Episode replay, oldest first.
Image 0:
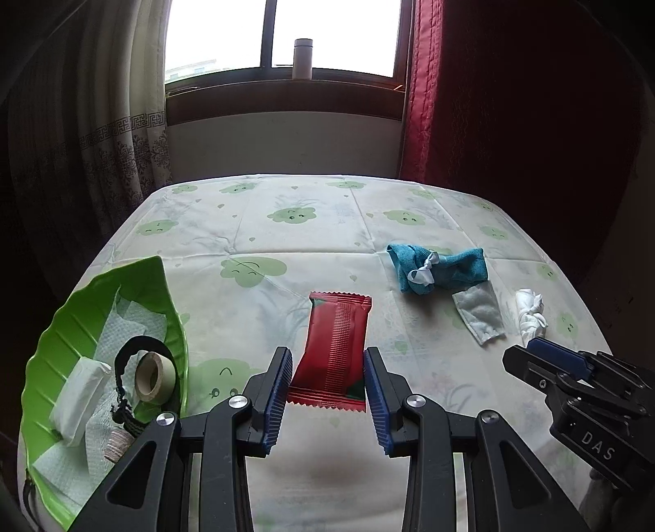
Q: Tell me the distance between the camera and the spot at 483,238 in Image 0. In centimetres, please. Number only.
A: 34.9
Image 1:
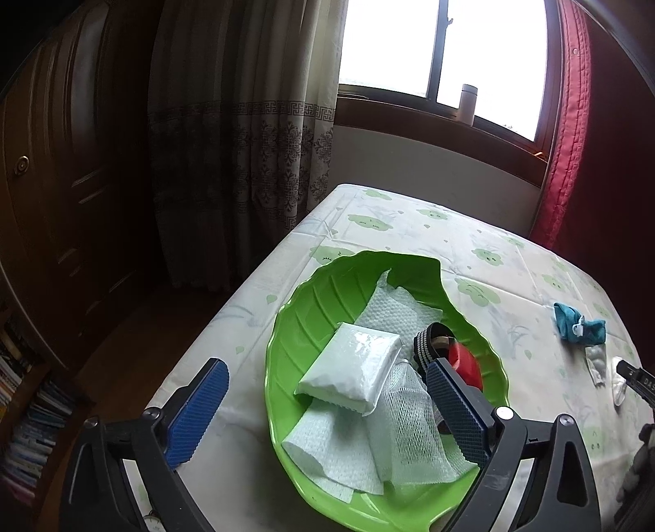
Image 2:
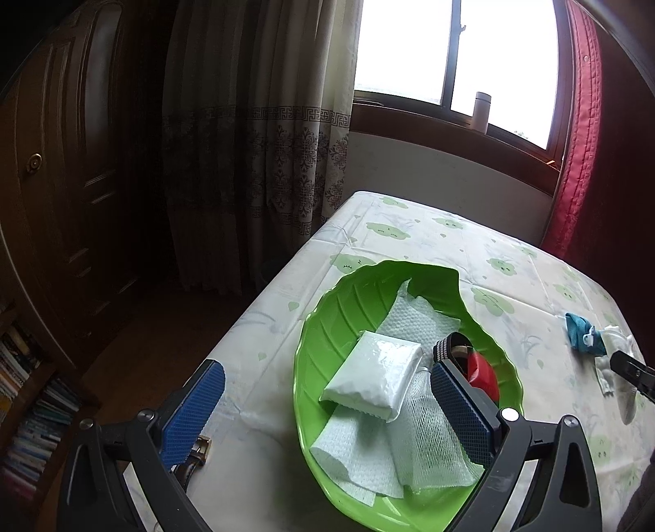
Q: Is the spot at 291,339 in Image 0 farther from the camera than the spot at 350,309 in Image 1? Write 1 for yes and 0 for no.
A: 0
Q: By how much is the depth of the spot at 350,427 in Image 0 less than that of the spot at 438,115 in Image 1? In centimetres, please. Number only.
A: 50.1
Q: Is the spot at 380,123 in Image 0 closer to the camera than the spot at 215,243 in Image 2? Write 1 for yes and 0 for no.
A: 1
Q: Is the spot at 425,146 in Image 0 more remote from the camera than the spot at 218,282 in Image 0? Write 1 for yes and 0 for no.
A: 1
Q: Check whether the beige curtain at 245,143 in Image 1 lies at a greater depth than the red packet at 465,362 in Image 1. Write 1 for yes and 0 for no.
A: 1
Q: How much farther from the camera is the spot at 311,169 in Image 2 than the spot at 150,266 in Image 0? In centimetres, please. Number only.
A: 56.3
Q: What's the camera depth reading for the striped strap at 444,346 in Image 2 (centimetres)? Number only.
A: 18.3
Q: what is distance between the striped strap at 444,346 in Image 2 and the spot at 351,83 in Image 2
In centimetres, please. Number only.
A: 83.9
